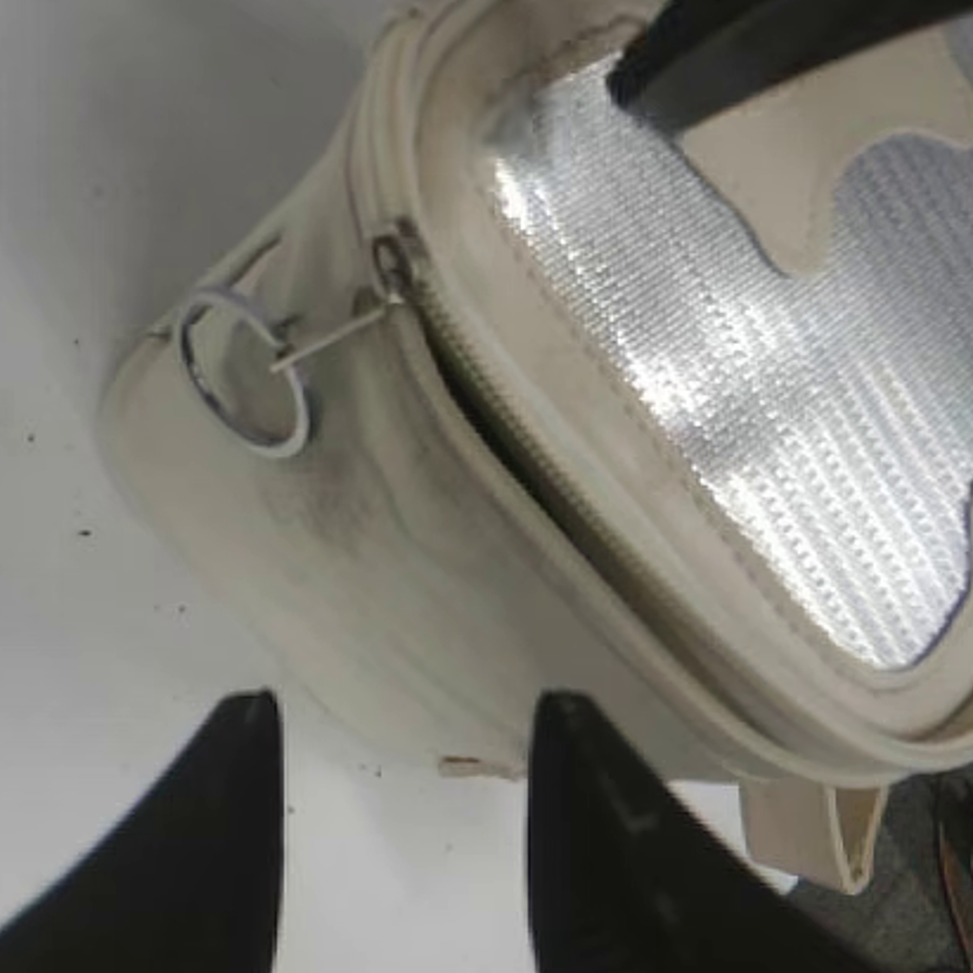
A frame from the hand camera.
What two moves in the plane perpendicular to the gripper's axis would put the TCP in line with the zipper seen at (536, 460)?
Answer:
1.8 cm to the right; 1.8 cm up
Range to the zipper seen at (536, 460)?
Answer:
15.9 cm
